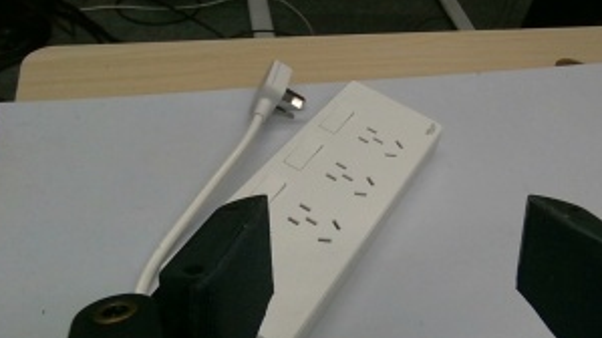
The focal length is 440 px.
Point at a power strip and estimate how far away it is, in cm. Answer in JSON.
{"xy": [335, 180], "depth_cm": 29.4}
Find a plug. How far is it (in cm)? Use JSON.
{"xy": [278, 97], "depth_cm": 32.8}
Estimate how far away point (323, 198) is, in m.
0.284
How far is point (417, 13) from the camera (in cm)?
158.1
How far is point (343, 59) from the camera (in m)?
0.440
